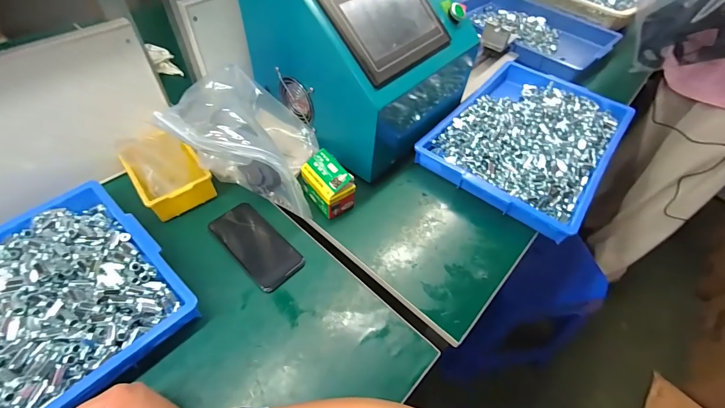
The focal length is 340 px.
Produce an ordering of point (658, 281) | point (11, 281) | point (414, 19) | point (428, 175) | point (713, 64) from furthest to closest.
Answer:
1. point (658, 281)
2. point (713, 64)
3. point (428, 175)
4. point (414, 19)
5. point (11, 281)

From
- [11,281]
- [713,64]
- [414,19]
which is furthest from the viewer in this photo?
[713,64]

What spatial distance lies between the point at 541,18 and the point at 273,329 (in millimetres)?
1164

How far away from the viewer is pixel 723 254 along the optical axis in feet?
4.271

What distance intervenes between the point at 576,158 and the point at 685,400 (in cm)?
100.3

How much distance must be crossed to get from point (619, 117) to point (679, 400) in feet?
3.115

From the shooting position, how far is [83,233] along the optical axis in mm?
468

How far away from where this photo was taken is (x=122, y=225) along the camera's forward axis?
1.584ft

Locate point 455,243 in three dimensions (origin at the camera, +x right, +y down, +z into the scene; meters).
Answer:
(0.149, 0.064, 0.552)

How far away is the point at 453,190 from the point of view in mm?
618

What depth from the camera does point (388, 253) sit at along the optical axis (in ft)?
1.719

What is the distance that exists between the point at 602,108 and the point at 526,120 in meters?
0.203

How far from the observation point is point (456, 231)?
0.568 m

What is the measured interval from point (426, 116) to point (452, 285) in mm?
338

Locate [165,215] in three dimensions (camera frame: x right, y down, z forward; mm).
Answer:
(-300, 18, 524)

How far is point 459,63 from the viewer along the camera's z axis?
32.24 inches

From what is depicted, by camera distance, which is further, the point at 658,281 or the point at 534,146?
the point at 658,281

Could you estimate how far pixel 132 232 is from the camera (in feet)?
1.556

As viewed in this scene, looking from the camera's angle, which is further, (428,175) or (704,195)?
(704,195)

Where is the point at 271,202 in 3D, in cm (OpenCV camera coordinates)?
(-15.1, -0.2, 56.9)

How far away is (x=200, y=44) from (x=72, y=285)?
1.286 feet

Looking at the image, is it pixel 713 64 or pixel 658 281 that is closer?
pixel 713 64

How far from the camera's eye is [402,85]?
510 mm
